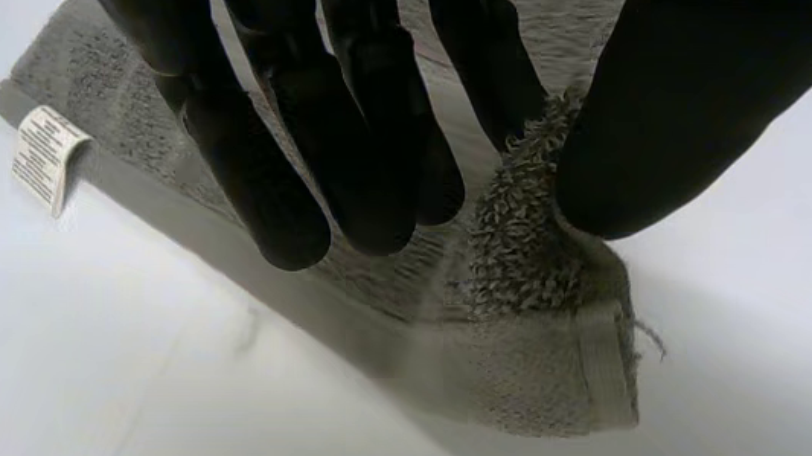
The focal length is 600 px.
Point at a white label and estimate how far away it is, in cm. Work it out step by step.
Pixel: (47, 157)
Opposite edges: (31, 192), (61, 117)
Size in the image = √((61 − 31)² + (192 − 117)²) = 81 px
Actual size ≈ 4.0 cm
Distance = focal length × actual size / size in the image = 600 × 4.0 / 81 = 29.6 cm
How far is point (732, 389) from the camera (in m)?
0.17
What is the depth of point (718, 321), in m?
0.17
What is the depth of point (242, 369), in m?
0.22
